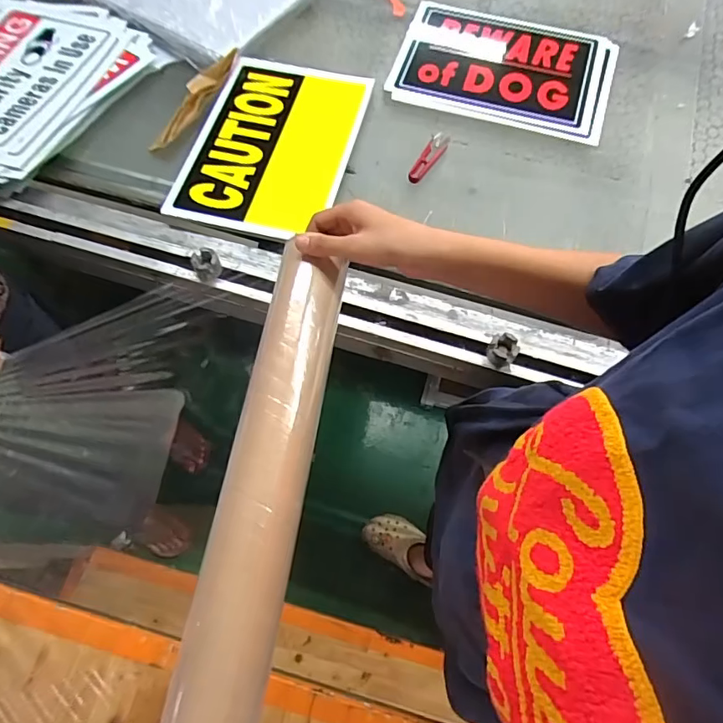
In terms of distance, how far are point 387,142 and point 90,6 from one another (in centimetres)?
64.8

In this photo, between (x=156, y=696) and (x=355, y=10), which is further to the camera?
(x=355, y=10)

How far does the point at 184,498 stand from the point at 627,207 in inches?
48.82

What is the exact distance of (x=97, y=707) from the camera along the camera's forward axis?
563 millimetres

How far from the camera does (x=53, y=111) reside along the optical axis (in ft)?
2.701

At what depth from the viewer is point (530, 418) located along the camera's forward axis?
45.4 centimetres

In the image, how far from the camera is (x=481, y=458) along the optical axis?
475 millimetres

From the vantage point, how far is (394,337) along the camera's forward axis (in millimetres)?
665

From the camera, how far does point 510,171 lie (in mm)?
805

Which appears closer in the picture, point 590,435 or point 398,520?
point 590,435

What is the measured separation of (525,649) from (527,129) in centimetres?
81.0

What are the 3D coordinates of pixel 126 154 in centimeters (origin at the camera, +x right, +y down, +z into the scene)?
(-42.5, -37.5, 88.9)

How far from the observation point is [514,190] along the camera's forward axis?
2.601 ft

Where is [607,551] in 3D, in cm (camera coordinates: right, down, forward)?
(10.9, 8.5, 21.9)

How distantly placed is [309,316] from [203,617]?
41.0 centimetres

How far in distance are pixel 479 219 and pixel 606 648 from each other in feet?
2.252

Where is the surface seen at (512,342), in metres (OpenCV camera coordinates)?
(0.195, -0.024, 0.633)

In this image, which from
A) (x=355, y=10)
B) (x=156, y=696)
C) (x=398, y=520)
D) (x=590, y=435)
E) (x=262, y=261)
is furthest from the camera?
(x=398, y=520)

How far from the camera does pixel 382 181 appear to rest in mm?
793

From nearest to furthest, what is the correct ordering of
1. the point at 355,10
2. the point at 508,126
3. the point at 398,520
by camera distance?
the point at 508,126, the point at 355,10, the point at 398,520

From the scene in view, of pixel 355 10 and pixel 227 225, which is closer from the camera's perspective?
pixel 227 225

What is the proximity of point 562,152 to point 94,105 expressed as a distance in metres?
0.803

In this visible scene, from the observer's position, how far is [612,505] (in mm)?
223
